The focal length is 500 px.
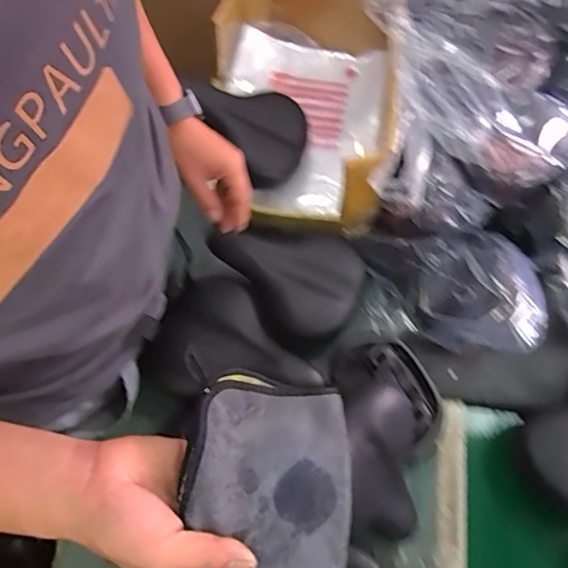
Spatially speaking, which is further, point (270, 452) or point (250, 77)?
point (250, 77)

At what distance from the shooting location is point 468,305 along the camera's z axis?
724 mm

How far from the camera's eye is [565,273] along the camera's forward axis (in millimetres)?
765

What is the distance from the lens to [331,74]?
1.006 meters

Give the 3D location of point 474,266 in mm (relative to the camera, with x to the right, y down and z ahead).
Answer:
(273, -25, 704)

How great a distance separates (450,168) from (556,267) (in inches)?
9.58

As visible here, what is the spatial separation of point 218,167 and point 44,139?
1.163 feet

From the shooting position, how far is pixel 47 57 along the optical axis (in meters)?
0.246

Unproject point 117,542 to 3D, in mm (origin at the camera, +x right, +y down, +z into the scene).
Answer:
(-109, 169, 341)

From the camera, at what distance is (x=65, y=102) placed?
0.869 ft

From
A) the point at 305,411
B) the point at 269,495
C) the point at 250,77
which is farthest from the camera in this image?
the point at 250,77

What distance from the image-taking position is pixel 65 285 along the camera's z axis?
343mm

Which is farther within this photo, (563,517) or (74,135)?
(563,517)

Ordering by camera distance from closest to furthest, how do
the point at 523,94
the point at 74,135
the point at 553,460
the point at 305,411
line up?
the point at 74,135, the point at 305,411, the point at 553,460, the point at 523,94

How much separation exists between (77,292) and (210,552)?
0.202 m

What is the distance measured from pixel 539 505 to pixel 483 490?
0.085 meters

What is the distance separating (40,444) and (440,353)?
0.571 m

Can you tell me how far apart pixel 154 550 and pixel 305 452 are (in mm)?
132

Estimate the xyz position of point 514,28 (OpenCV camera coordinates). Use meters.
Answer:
(0.381, -0.422, 0.794)

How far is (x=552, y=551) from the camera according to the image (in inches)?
27.27

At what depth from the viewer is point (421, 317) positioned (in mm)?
743

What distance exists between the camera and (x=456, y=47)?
767 millimetres

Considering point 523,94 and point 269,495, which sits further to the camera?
point 523,94
